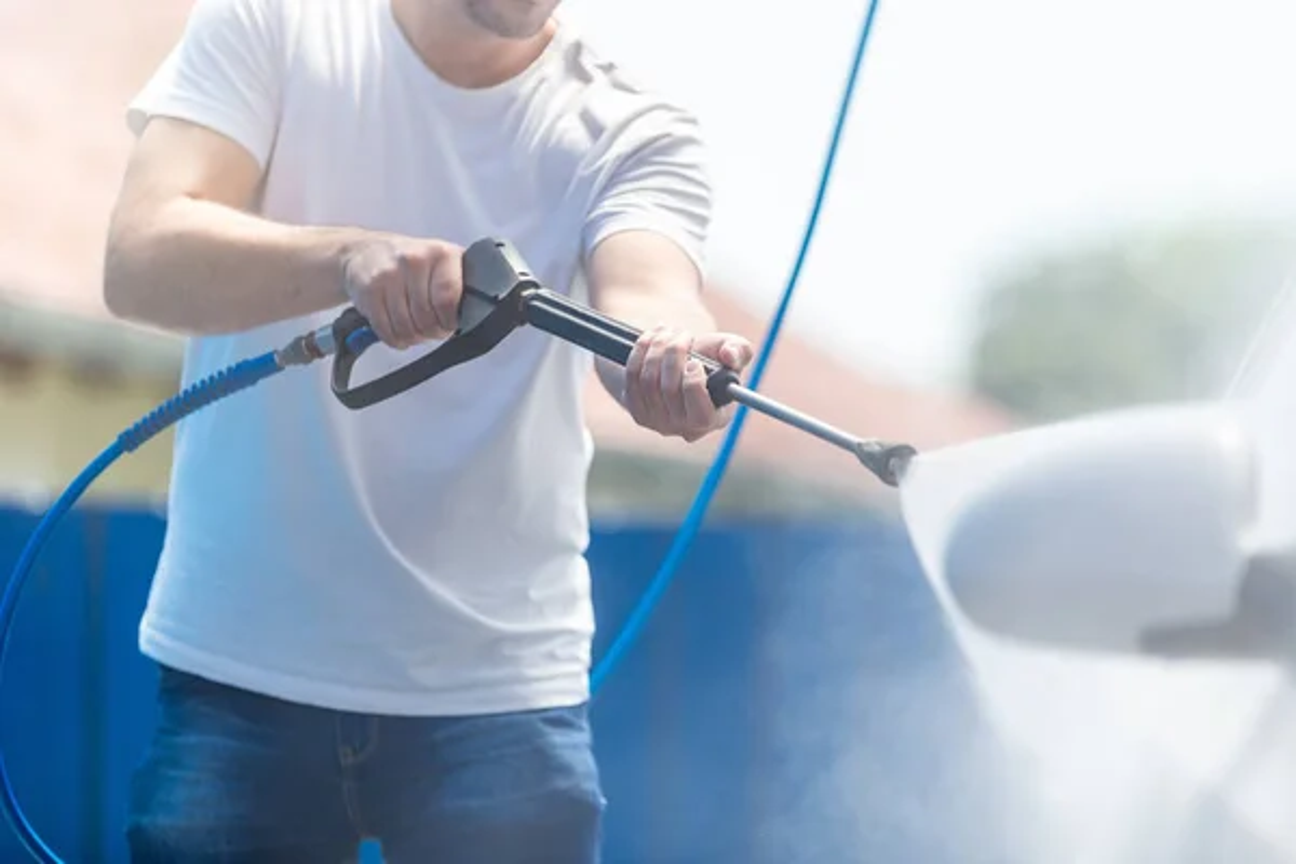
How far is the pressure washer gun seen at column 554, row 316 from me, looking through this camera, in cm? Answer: 219.9 centimeters.
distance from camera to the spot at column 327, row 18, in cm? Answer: 249.6 centimeters.
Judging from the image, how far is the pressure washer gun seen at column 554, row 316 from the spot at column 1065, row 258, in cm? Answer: 116.3 centimeters.
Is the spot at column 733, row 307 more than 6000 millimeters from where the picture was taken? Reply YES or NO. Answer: NO.
